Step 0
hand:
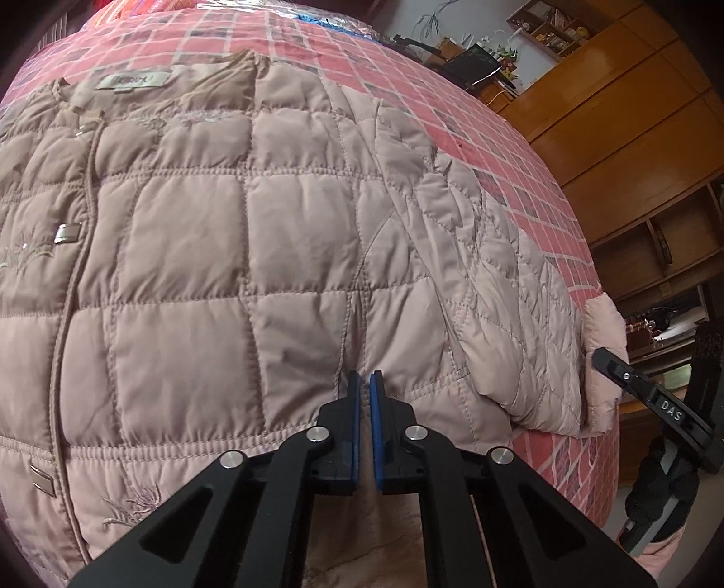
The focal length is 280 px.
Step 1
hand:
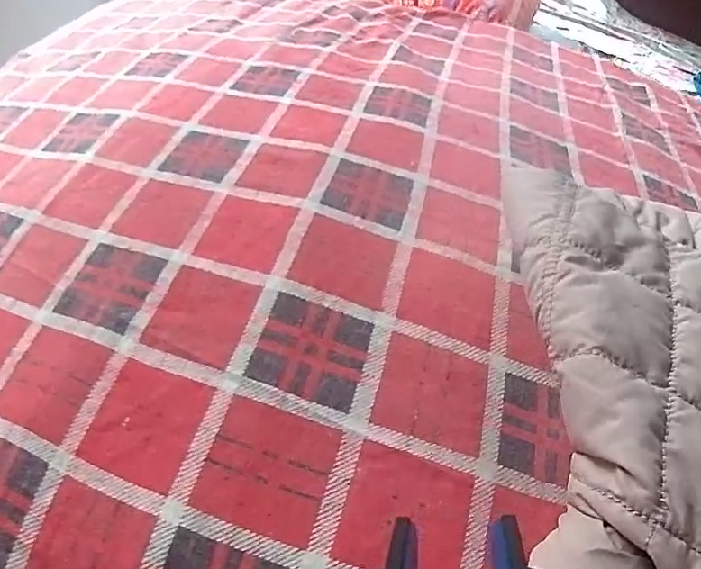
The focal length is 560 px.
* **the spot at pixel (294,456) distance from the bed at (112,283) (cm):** 11.6
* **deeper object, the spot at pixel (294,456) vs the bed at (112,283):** bed at (112,283)
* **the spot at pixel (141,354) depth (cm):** 20.3
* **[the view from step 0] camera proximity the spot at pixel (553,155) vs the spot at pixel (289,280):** spot at pixel (289,280)
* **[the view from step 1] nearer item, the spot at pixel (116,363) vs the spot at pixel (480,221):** spot at pixel (116,363)
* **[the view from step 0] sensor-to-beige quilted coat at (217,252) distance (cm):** 10.7
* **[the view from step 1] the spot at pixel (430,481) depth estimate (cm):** 17.4
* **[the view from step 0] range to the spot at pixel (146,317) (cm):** 8.5
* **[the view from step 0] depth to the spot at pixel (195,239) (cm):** 10.4
